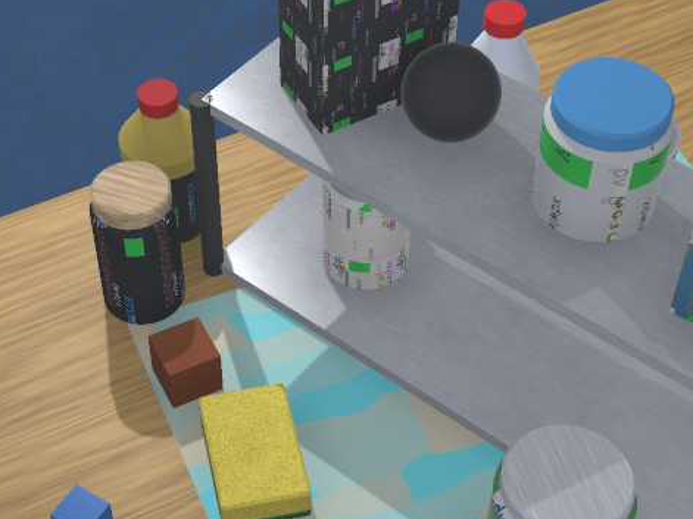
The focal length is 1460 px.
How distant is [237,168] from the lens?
1.235 m

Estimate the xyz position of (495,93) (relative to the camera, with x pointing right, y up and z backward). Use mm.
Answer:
(97, 109, -963)

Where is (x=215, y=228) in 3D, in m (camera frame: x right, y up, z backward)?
(-0.100, 0.024, -1.114)

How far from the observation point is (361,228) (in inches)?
42.34

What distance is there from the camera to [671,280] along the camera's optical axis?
3.019 ft

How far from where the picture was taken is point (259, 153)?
4.091ft

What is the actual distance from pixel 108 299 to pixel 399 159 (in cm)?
26.8

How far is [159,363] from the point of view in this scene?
1057mm

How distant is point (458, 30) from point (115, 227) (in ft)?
2.198

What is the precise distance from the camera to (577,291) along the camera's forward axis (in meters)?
0.913

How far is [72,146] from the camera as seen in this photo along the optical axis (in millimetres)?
1434

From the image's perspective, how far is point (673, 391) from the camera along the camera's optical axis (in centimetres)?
107.6

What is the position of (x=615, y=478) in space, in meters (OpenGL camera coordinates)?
(0.163, -0.133, -0.899)

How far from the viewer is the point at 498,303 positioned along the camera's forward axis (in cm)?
112.8
